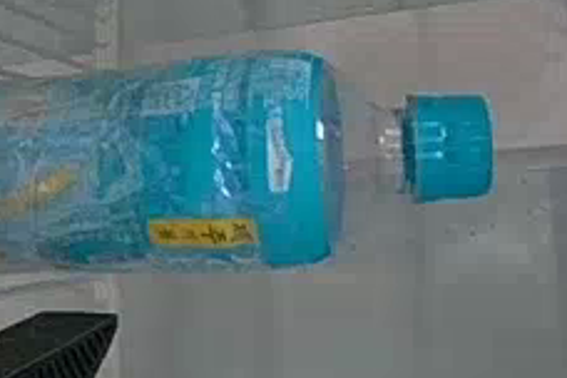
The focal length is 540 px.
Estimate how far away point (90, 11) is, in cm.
34.7
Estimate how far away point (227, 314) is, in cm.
32.3
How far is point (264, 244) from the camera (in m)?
0.141
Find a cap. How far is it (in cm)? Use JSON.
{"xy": [453, 150], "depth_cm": 14.1}
